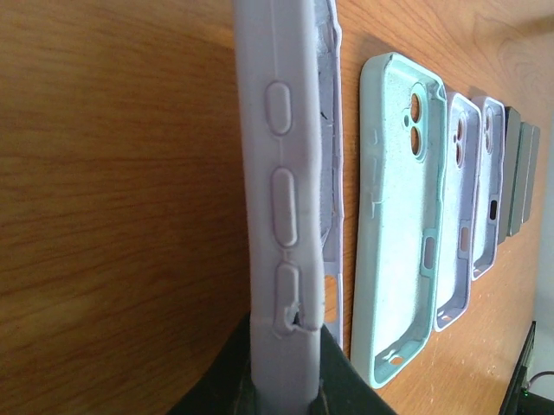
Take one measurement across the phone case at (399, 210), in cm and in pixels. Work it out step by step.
True size: about 15.1 cm
Edges: (393, 375), (405, 57)
Size in the image = sqrt((405 - 393)^2 + (375 - 57)^2) = 318 px
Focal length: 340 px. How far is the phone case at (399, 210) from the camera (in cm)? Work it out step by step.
Distance from the camera = focal length * true size / size in the image = 340 * 15.1 / 318 = 16.1 cm
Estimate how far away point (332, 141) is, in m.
0.116
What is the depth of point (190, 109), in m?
0.084
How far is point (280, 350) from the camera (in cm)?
5.4
